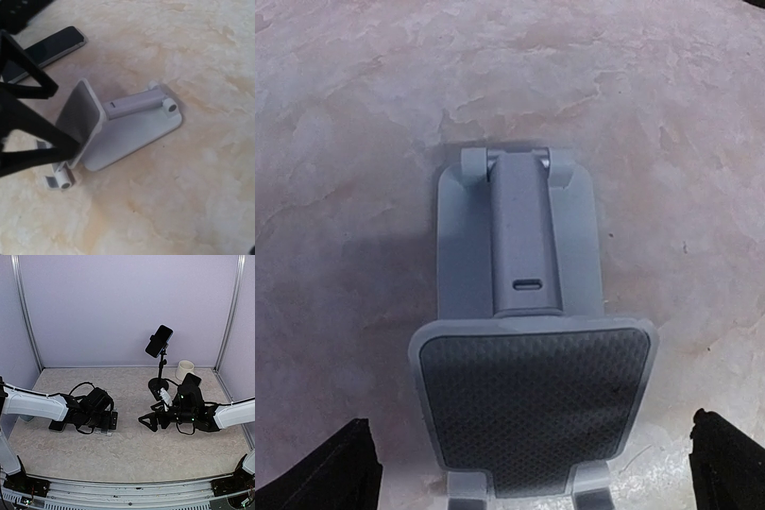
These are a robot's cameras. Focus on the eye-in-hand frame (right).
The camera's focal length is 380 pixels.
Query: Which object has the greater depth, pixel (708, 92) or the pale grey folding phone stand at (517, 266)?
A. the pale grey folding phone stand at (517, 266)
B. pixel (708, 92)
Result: B.
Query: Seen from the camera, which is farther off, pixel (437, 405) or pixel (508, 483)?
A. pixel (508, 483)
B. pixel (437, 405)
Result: A.
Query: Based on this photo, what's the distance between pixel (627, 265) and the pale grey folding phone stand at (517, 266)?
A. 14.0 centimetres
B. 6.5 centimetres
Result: B.
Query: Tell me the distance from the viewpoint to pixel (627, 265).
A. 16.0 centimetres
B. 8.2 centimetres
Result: A.
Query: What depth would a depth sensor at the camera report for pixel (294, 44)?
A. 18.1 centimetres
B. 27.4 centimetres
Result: A.
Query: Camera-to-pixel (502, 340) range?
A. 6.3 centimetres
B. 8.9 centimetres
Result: B.
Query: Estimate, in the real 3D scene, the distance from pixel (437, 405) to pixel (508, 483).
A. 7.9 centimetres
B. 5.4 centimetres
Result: B.
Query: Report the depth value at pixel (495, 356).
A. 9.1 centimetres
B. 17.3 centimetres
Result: A.
